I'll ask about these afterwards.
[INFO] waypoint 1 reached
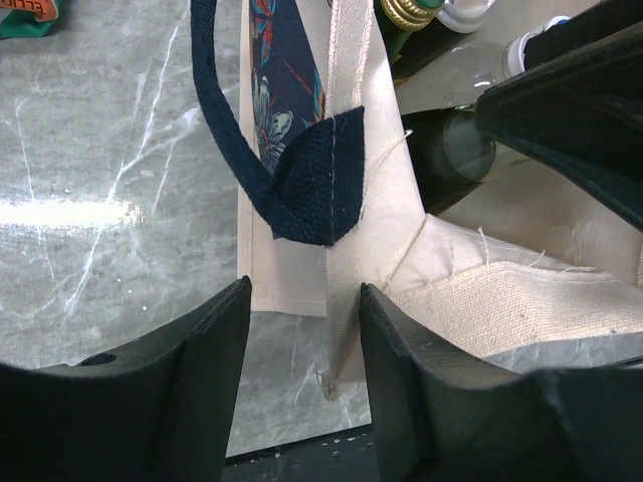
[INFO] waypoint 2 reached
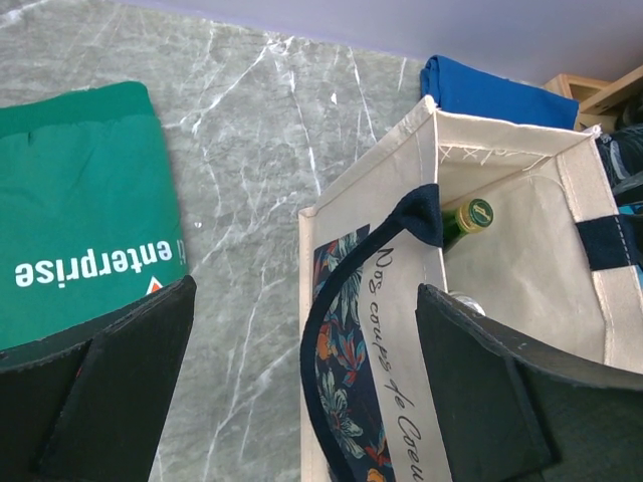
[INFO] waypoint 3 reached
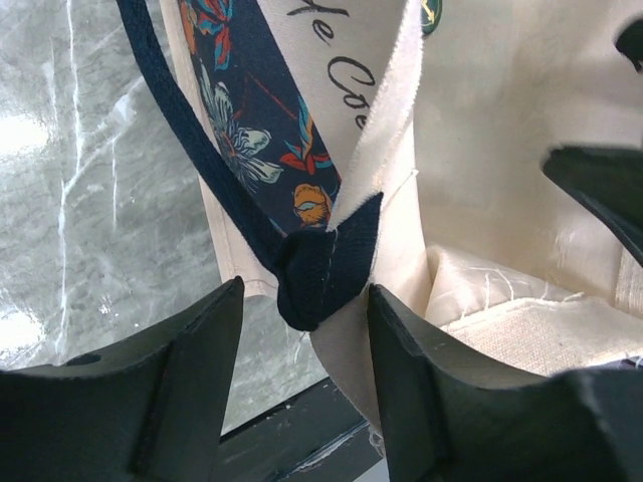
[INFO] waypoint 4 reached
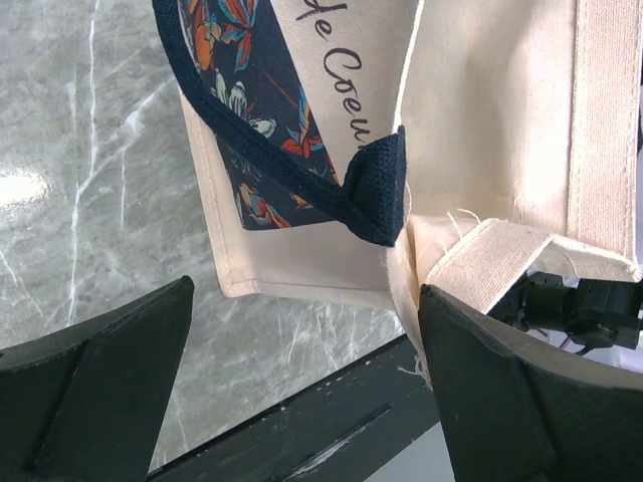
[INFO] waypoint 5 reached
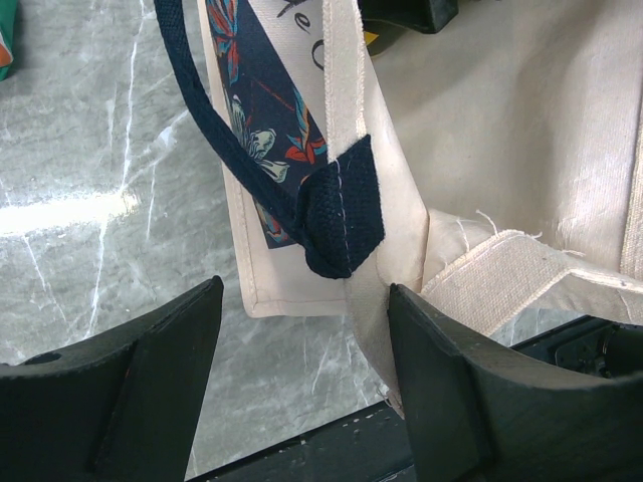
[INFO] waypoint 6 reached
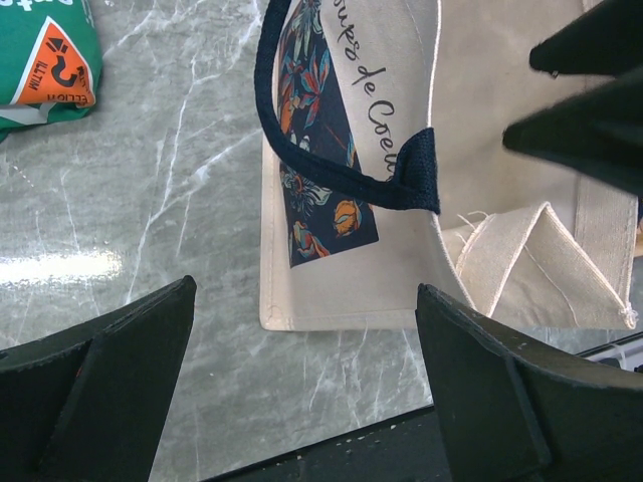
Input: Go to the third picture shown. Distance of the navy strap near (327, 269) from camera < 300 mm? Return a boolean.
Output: true
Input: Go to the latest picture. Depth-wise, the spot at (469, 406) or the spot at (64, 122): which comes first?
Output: spot at (469, 406)
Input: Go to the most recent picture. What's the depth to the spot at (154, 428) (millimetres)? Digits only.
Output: 115
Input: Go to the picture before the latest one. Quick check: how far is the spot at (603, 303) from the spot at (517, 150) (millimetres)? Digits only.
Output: 103
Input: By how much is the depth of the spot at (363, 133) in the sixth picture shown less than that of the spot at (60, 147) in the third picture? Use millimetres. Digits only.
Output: 36
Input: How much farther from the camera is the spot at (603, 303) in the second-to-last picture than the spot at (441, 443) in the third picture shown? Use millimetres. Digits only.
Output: 90
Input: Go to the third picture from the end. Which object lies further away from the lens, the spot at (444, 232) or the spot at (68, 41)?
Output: spot at (68, 41)
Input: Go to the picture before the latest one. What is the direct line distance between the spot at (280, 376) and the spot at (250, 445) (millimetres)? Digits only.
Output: 60
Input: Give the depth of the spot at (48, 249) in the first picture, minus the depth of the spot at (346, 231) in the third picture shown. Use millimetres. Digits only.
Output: 147
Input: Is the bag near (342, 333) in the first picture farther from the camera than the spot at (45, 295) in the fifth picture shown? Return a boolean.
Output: false
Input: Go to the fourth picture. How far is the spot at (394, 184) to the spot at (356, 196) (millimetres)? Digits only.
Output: 15
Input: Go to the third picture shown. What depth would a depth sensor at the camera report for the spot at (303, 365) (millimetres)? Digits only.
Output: 360
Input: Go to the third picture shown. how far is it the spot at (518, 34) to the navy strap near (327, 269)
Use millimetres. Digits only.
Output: 197
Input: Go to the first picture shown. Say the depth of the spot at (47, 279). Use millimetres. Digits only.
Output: 262
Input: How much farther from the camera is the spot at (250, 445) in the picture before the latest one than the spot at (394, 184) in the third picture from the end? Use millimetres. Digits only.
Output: 194
